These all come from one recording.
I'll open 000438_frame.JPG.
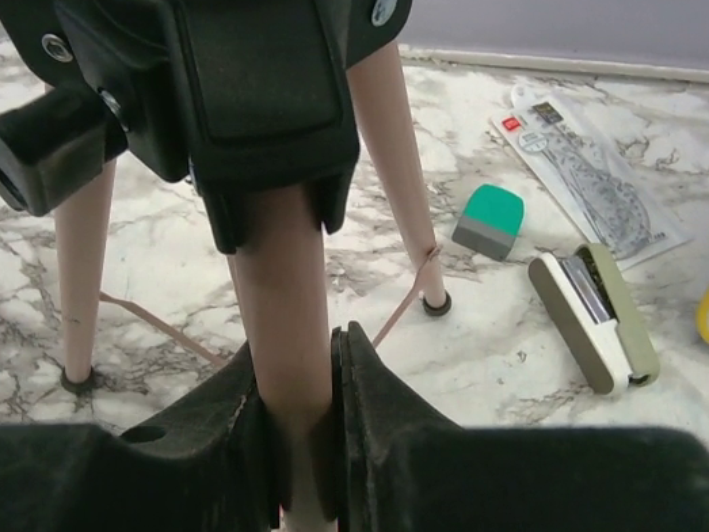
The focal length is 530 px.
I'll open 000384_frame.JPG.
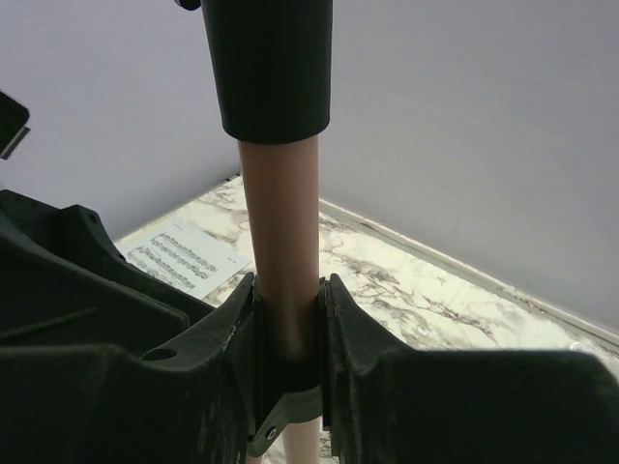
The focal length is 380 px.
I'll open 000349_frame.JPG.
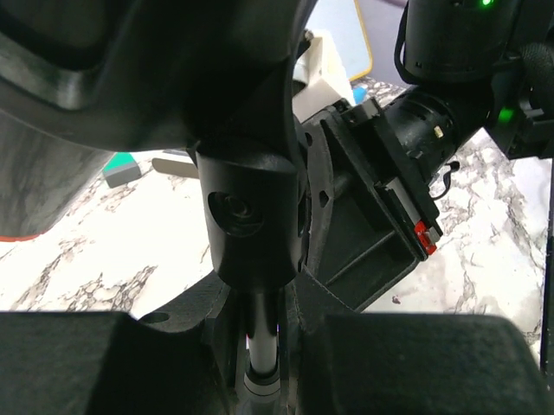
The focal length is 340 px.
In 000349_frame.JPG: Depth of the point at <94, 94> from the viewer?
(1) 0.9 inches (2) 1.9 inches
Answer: (2)
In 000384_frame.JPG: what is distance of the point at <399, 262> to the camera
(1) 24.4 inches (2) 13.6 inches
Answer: (1)
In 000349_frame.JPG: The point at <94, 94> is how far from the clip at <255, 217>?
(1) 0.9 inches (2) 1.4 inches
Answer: (2)
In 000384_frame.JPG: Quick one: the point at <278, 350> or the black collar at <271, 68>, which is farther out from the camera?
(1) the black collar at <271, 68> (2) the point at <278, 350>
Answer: (2)
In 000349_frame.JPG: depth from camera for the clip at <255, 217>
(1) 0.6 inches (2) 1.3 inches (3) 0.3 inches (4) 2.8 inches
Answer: (4)
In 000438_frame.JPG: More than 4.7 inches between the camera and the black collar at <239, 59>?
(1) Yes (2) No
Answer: (2)
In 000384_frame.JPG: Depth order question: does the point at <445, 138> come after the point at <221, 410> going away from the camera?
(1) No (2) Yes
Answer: (2)
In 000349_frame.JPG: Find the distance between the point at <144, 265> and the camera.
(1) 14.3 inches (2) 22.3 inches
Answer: (1)
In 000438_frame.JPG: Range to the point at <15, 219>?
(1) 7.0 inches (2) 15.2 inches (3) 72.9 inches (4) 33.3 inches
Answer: (2)
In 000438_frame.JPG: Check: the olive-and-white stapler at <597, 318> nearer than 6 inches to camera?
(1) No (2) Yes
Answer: (1)
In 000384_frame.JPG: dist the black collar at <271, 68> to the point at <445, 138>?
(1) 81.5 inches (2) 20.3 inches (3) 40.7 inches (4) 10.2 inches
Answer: (2)
